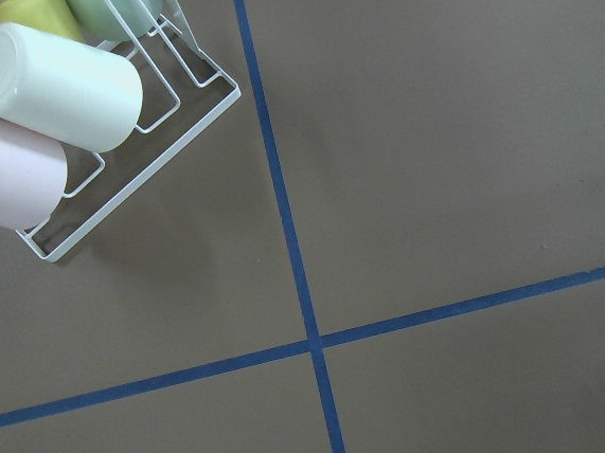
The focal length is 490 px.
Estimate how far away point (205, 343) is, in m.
0.406
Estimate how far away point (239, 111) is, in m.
0.458
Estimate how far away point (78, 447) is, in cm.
38.8
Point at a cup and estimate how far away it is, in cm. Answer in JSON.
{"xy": [73, 91], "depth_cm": 32.1}
